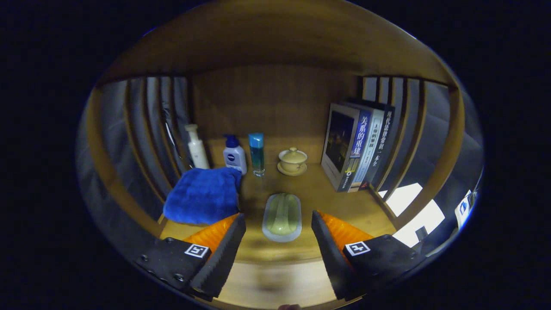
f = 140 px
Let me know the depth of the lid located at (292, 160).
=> 0.404 m
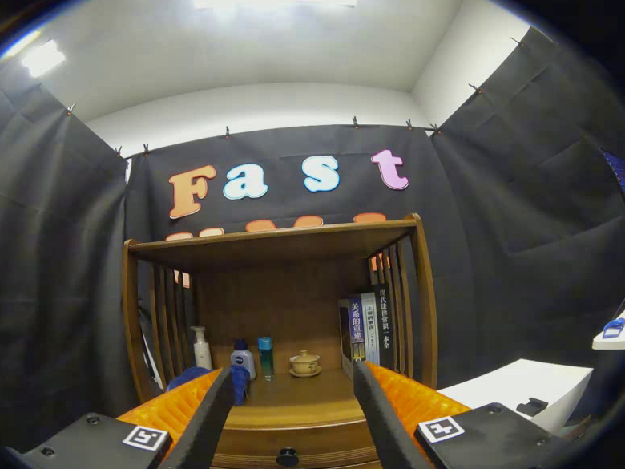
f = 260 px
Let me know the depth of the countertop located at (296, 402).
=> 0.454 m
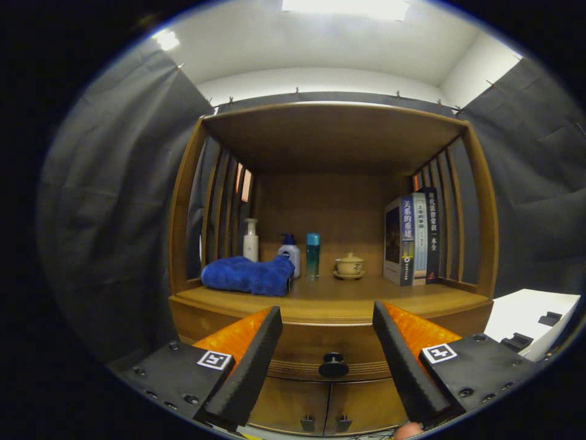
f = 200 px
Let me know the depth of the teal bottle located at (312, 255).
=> 0.560 m
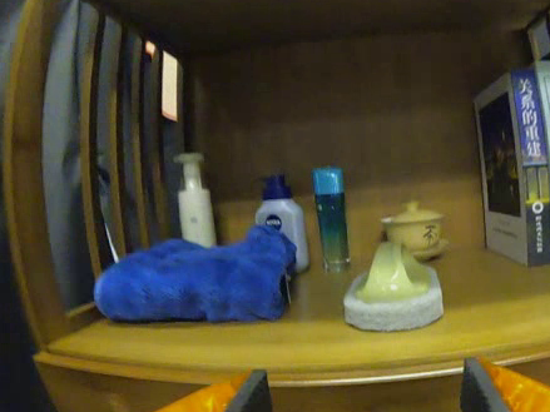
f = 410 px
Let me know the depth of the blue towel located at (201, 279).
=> 0.330 m
